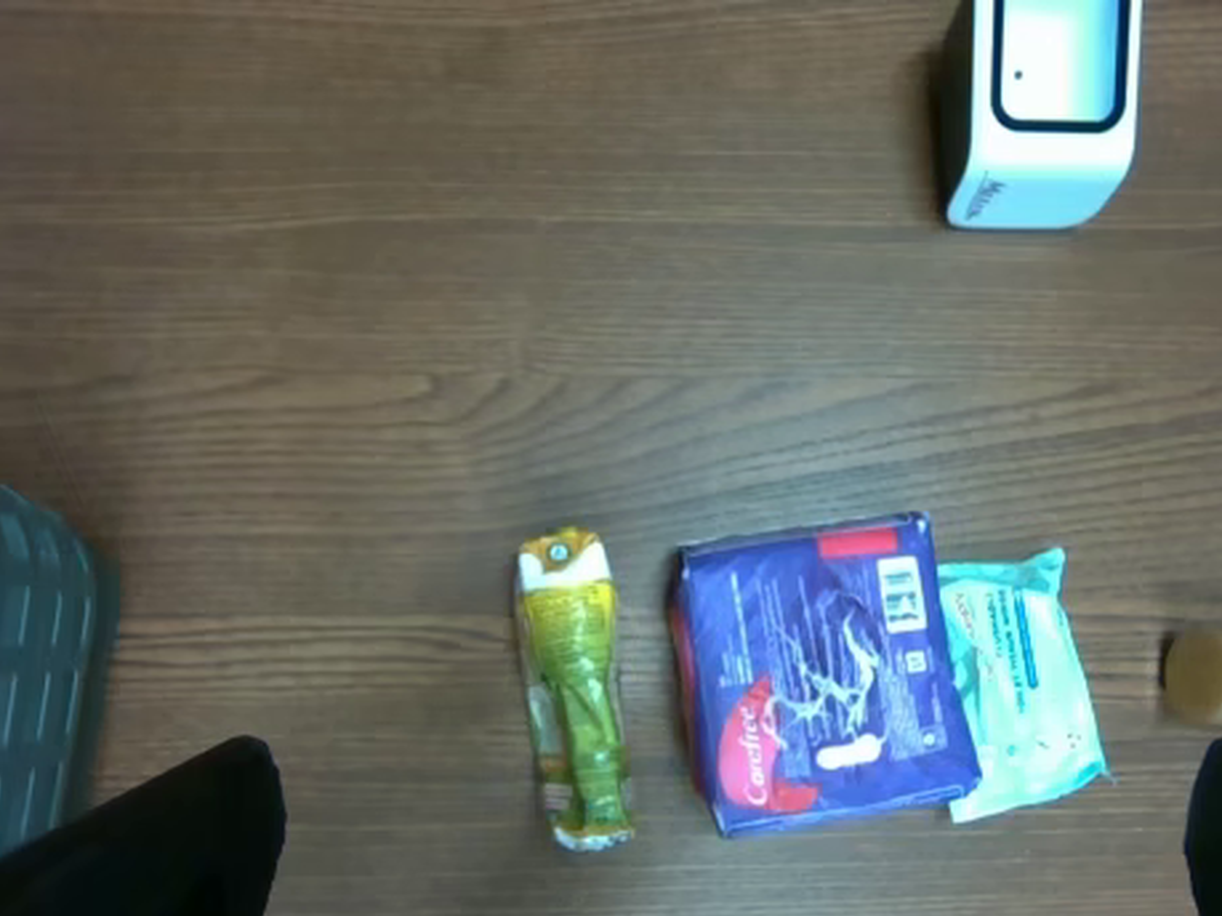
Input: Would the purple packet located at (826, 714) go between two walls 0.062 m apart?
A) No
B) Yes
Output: A
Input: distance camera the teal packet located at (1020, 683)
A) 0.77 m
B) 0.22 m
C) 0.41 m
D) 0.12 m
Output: C
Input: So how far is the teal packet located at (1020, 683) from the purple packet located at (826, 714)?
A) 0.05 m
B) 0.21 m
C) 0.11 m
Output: C
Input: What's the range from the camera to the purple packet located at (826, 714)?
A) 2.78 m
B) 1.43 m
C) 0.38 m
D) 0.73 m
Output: C
